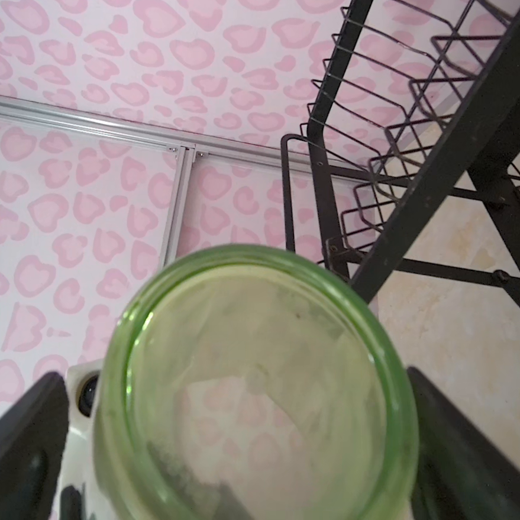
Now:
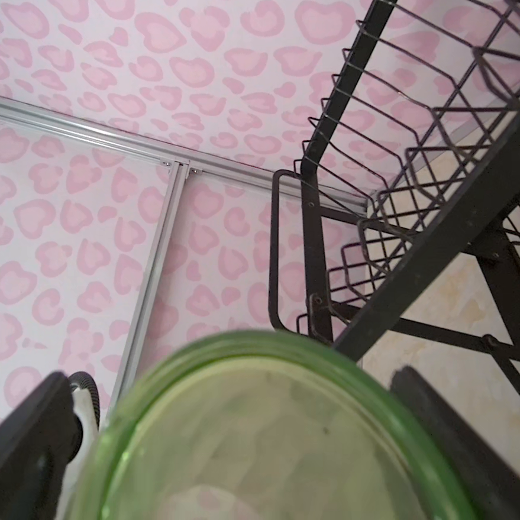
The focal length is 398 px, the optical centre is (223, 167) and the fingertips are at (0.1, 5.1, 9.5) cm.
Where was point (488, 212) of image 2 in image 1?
[489, 124]
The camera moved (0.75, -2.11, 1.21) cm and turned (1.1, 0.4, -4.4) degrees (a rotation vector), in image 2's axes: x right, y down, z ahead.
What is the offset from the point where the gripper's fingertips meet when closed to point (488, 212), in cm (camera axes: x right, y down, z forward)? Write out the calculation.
Same point in image 1: (489, 124)
Lens distortion: small, but non-square pixels can throw off triangulation
Estimated depth ≈ 15.4 cm
Right of the camera = (x − centre x) × depth ÷ focal length = (488 − 223) × 15.4 ÷ 398 = 10.3 cm
Down from the camera = (y − centre y) × depth ÷ focal length = (212 − 167) × 15.4 ÷ 398 = 1.7 cm
Offset = (right, down, depth) − fingertips = (10.3, 1.7, 15.4) − (0.1, 5.1, 9.5) = (10.2, -3.4, 5.9) cm
Between the fingers? no
